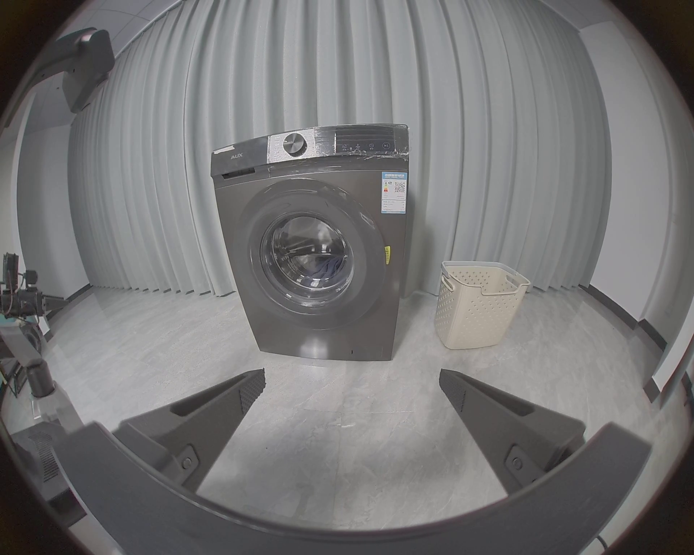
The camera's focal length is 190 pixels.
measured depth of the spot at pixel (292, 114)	783 millimetres
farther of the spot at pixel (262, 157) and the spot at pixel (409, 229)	the spot at pixel (409, 229)
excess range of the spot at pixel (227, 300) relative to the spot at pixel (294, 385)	578 millimetres
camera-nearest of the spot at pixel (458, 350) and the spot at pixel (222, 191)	the spot at pixel (222, 191)
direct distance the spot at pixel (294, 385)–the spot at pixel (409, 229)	965 millimetres
